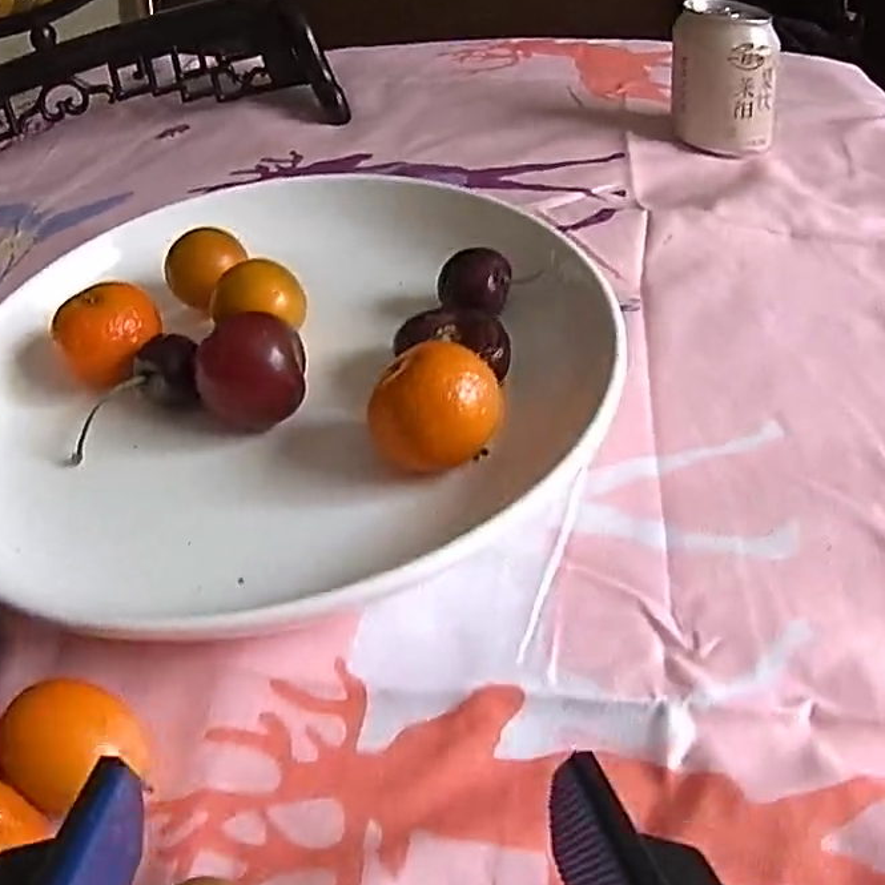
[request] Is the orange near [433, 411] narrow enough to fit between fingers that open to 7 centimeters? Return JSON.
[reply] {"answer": true}
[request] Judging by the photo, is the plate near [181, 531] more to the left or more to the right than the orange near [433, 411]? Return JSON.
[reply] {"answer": "left"}
